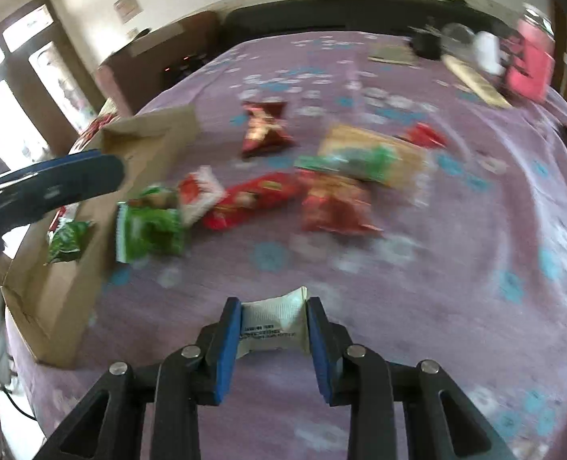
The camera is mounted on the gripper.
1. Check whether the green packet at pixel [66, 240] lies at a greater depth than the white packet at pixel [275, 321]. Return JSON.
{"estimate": true}
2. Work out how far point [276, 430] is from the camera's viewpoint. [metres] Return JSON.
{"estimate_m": 0.094}
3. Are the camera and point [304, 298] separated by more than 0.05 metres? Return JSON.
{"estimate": true}
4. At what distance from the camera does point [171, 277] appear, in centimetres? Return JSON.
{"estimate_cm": 16.1}
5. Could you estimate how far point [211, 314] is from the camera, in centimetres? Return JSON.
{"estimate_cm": 13.9}
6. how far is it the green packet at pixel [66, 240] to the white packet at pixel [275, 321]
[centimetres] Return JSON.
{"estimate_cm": 21.9}
